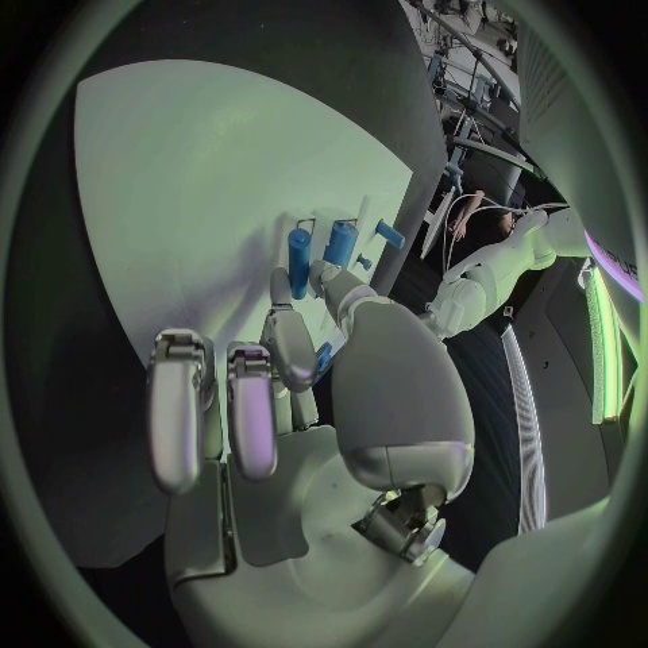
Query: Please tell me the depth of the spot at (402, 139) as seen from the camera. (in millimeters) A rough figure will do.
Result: 183 millimeters
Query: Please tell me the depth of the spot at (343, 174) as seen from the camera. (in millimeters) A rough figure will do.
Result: 140 millimeters
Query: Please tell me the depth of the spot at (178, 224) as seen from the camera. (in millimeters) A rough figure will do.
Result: 67 millimeters
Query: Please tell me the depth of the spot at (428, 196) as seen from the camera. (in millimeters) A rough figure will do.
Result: 458 millimeters
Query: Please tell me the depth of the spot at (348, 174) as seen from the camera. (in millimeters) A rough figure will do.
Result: 145 millimeters
